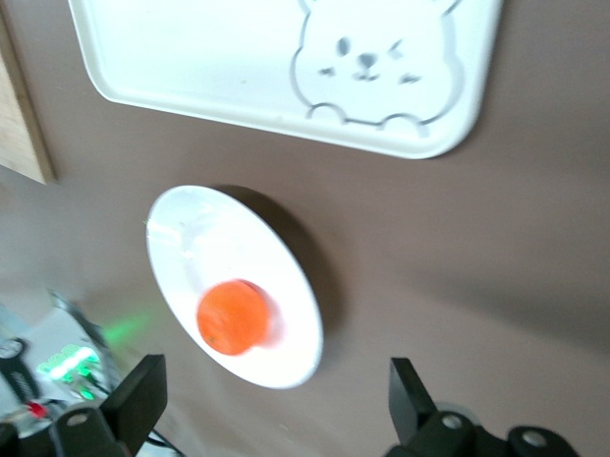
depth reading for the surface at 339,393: 38 cm
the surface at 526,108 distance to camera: 20 cm
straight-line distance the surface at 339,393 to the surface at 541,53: 33 cm
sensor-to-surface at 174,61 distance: 33 cm
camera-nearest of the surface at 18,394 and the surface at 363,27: the surface at 363,27
